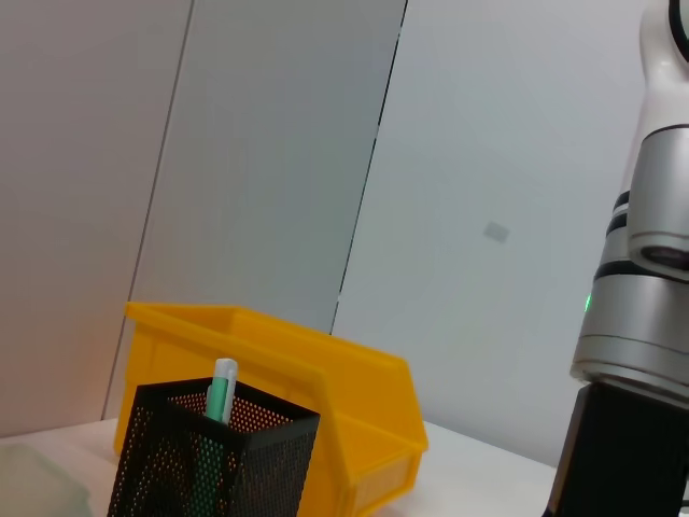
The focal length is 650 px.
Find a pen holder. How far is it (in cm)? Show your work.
Position in the image: (187, 465)
Edges: (124, 447), (312, 447)
Span in pixels = 312 - 124 = 188 px
Real span ≈ 9.7 cm
Depth = focal length · real span / span in pixels = 650 · 9.7 / 188 = 33.5 cm
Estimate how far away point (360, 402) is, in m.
0.552
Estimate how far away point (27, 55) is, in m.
0.458
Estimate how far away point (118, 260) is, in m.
0.568
